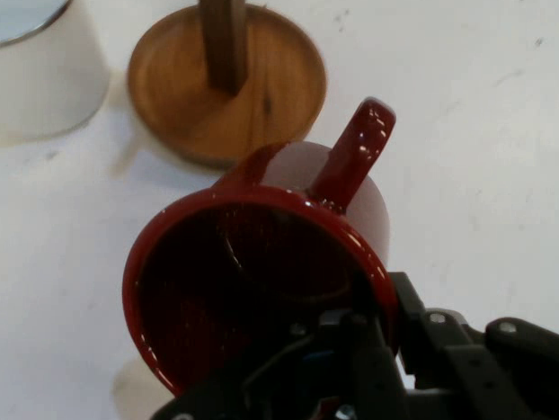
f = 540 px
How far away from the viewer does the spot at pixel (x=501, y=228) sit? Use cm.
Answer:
around 37.4 cm
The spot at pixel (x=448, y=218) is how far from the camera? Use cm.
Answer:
around 37.7 cm
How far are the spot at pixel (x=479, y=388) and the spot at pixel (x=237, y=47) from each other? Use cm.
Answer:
around 30.8 cm
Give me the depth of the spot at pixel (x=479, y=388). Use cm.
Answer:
around 10.0 cm
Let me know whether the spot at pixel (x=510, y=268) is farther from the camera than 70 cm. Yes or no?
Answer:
no
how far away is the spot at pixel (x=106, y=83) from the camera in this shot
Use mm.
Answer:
around 417 mm
